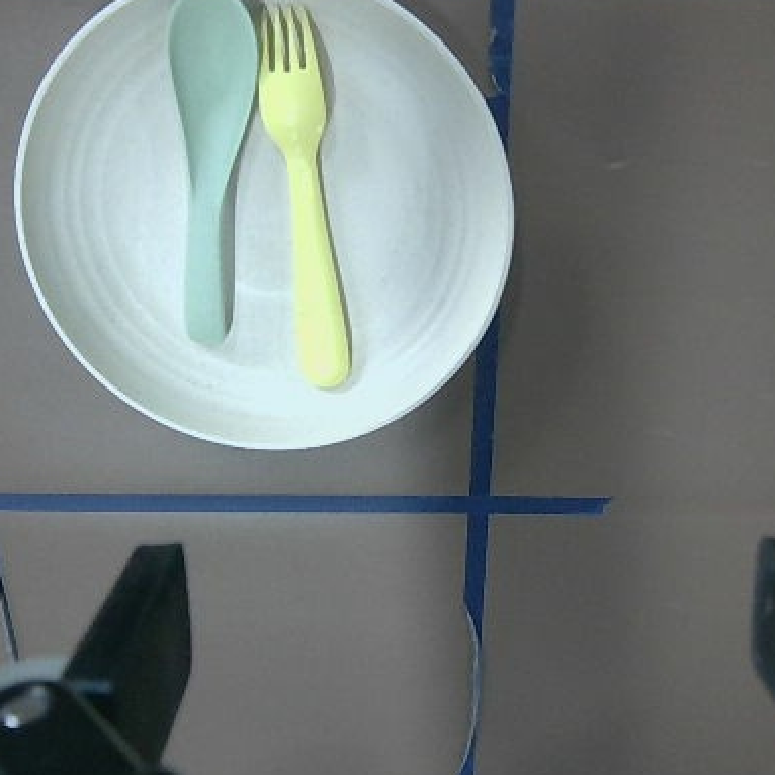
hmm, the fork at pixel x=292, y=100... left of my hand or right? left
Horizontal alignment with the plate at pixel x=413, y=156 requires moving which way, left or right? left
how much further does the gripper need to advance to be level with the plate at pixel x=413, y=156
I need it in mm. roughly 247 mm
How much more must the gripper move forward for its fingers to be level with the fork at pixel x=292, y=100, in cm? roughly 23 cm
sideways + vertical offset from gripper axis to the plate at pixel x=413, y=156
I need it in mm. 12 mm to the left; 61 mm up
